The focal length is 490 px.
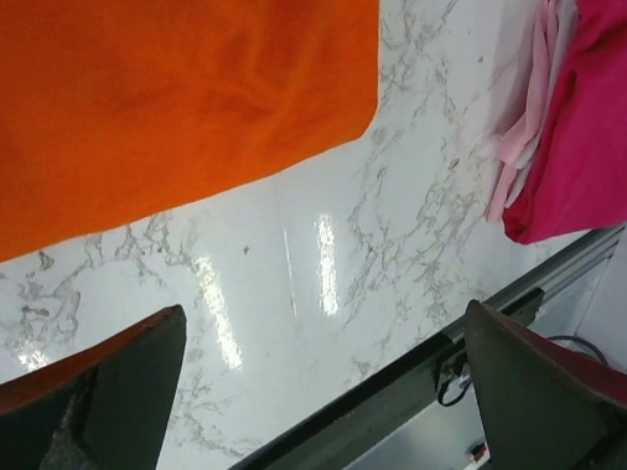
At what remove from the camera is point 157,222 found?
0.864 ft

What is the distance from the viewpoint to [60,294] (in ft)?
0.829

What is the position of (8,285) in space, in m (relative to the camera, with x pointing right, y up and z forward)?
(-0.146, -0.024, 0.234)

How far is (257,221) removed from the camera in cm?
30.3

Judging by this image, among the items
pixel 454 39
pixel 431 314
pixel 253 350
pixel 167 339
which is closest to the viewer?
pixel 167 339

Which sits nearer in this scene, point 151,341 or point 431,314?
point 151,341

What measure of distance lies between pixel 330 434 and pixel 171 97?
16.76 inches

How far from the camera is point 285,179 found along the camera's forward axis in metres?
0.298

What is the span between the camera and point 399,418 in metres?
0.603

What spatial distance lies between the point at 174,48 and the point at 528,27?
284 millimetres

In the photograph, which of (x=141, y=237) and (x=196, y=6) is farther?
(x=141, y=237)

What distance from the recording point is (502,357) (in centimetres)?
11.2

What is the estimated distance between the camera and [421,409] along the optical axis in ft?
2.077

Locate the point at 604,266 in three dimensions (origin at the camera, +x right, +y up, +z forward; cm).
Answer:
(47.9, -5.1, 78.0)

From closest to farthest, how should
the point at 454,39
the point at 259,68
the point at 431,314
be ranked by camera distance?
1. the point at 259,68
2. the point at 454,39
3. the point at 431,314

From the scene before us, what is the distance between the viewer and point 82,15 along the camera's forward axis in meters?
0.161

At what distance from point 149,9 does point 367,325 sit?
337 mm

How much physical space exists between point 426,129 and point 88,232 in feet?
0.781

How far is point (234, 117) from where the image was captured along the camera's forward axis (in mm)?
214

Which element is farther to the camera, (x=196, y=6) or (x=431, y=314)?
(x=431, y=314)

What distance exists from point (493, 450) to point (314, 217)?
8.93 inches

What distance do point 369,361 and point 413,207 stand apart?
0.180 metres

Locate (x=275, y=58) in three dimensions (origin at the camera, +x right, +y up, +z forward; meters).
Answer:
(-0.016, 0.073, 0.204)
